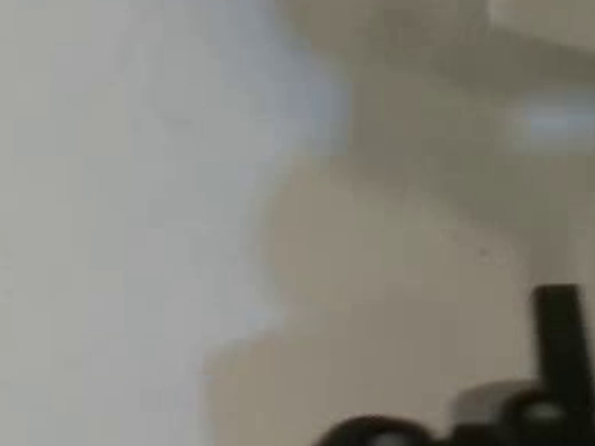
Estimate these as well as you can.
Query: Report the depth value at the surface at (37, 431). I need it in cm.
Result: 25.7 cm
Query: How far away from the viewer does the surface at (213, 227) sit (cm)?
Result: 23.8 cm
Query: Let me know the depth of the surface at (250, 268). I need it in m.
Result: 0.237 m
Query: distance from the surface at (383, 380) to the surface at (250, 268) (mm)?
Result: 29 mm
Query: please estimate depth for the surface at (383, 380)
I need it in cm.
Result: 23.3 cm
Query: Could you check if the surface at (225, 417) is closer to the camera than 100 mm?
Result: nope
